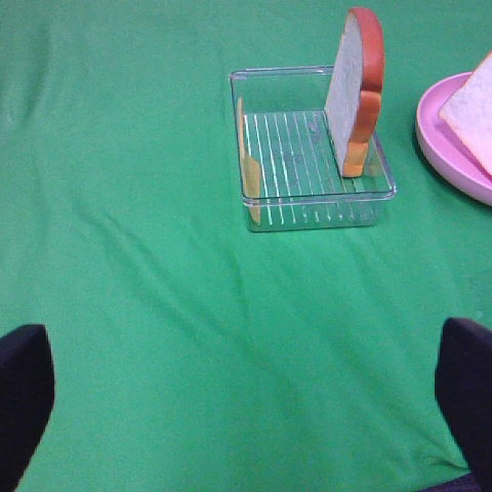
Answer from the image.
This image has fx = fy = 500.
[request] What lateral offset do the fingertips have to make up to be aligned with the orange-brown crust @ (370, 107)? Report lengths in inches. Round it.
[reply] Right by 4 in
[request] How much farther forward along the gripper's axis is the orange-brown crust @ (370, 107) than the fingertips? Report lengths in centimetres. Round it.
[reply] About 34 cm
